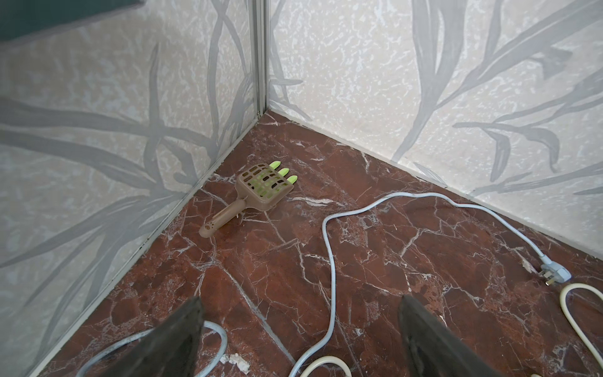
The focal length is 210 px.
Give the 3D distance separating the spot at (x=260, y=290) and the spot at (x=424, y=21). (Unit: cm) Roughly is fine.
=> ~50 centimeters.
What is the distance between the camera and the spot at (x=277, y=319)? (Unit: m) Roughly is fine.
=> ~0.33 meters.
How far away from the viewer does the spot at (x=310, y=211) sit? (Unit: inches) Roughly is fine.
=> ~17 inches.
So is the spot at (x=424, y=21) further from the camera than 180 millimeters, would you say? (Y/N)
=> Y.
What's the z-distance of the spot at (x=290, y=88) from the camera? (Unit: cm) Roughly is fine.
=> ~54 centimeters.
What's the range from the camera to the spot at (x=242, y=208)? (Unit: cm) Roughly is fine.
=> ~39 centimeters.
